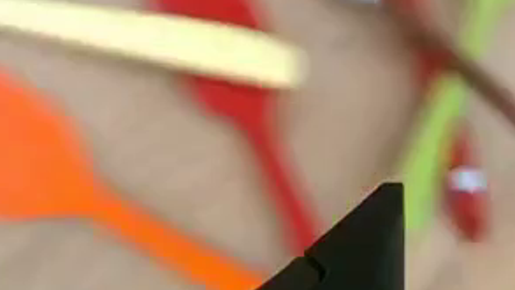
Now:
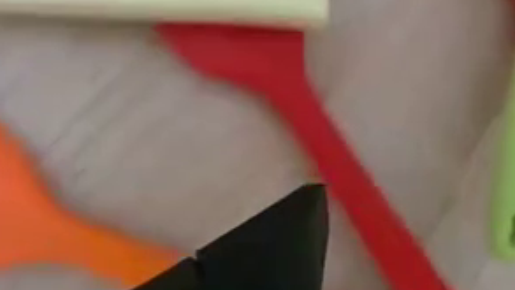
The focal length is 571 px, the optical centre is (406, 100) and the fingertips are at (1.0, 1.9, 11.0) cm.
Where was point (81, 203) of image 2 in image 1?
[112, 178]
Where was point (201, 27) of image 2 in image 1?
[209, 80]
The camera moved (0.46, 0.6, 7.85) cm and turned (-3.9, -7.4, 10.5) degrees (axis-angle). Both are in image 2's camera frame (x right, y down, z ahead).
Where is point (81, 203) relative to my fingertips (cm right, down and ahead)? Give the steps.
Same point in image 1: (112, 178)
Lens distortion: small
With the camera's turn undone = (112, 178) rotated by (3.9, 7.4, -10.5) degrees = (216, 178)
Disparity in x = 216 − 81 = 135 px
Pixels from centre = 216 − 406 = -190 px
Depth = (focal length × move right − pixels from centre × move ahead) / disparity = (571 × 0.46 − (-190) × 7.85) / 135 = (262.66 − (-1491.5)) / 135 = 1754.16 / 135 = 13.0 cm
Right of the camera = (x − centre x) × depth / focal length = (81 − 406) × 13.0 / 571 = -7.4 cm
Down from the camera = (y − centre y) × depth / focal length = (203 − 100) × 13.0 / 571 = 2.3 cm
From the fingertips = (right, down, depth) − fingertips = (-7.4, 2.3, 13.0) − (1.0, 1.9, 11.0) = (-8.4, 0.4, 2.0) cm
Between the fingers? no
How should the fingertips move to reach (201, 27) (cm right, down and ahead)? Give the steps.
Same point in image 1: (209, 80)
Lens distortion: small
With the camera's turn undone = (209, 80) rotated by (3.9, 7.4, -10.5) degrees = (284, 71)
Disparity in x = 284 − 201 = 83 px
Pixels from centre = 284 − 406 = -122 px
Depth = (focal length × move right − pixels from centre × move ahead) / disparity = (571 × 0.46 − (-122) × 7.85) / 83 = (262.66 − (-957.7)) / 83 = 1220.36 / 83 = 14.7 cm
Right of the camera = (x − centre x) × depth / focal length = (201 − 406) × 14.7 / 571 = -5.3 cm
Down from the camera = (y − centre y) × depth / focal length = (27 − 100) × 14.7 / 571 = -1.9 cm
From the fingertips = (right, down, depth) − fingertips = (-5.3, -1.9, 14.7) − (1.0, 1.9, 11.0) = (-6.3, -3.8, 3.7) cm
Between the fingers? no
